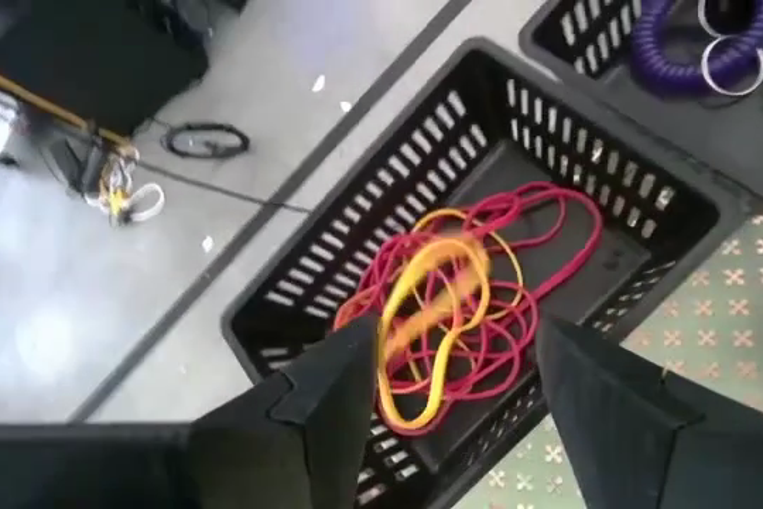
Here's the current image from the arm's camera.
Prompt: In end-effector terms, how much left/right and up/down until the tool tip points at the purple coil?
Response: Adjust 9.6 cm right and 6.1 cm up.

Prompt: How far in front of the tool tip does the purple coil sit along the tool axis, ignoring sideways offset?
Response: I'd say 10.6 cm.

